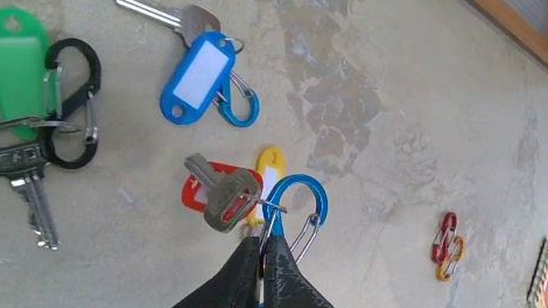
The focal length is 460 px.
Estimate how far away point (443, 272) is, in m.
0.42
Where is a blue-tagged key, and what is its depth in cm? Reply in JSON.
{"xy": [206, 64], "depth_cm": 21.5}
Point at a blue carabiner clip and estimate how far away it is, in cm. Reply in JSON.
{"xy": [225, 93], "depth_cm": 23.1}
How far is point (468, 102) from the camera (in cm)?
44.6
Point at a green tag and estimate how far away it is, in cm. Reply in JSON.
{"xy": [15, 37], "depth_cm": 16.4}
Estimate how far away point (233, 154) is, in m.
0.24
